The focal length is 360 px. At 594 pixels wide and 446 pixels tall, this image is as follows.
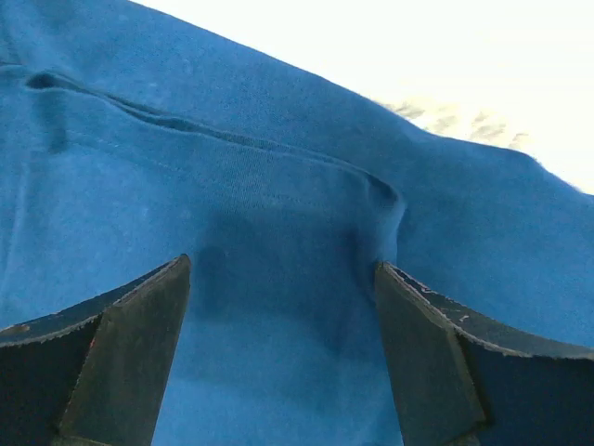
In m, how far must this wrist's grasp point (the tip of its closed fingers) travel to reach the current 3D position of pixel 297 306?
0.02

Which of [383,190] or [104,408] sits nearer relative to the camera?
[104,408]

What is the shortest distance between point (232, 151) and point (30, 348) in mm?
98

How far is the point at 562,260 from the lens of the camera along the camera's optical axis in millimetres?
168

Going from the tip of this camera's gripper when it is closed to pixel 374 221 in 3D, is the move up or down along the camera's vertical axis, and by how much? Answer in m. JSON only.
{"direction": "up", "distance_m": 0.019}

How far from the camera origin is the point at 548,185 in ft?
0.50

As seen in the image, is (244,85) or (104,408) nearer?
(104,408)

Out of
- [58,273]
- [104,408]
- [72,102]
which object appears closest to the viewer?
[104,408]

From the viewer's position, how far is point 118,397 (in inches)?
3.60

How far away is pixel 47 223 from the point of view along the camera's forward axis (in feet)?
0.50

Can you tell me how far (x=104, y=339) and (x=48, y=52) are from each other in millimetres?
110

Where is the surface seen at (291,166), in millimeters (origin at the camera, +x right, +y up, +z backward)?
(-2, 24, -148)

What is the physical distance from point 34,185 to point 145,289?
0.275 ft

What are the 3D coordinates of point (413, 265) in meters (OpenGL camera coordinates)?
(0.053, -0.018, -0.163)

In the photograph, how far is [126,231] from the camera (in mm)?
154

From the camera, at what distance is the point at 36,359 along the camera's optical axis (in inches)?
2.47

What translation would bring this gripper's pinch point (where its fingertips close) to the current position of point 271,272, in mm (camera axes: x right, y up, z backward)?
(-5, -3, -12)

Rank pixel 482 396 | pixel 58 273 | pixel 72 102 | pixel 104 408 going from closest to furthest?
pixel 482 396 → pixel 104 408 → pixel 72 102 → pixel 58 273

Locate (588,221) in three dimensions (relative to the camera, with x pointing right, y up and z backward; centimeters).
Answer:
(13.1, 0.2, -16.0)

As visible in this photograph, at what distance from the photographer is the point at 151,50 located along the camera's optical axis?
0.14m

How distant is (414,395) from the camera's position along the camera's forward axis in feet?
0.33

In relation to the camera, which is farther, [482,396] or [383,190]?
[383,190]

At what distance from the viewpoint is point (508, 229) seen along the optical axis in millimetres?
160

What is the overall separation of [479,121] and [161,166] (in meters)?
0.14

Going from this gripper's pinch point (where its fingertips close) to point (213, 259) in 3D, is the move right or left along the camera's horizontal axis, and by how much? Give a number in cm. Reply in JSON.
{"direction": "left", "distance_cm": 3.0}

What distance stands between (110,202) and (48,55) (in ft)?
0.19

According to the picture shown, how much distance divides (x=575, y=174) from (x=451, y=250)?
0.238ft
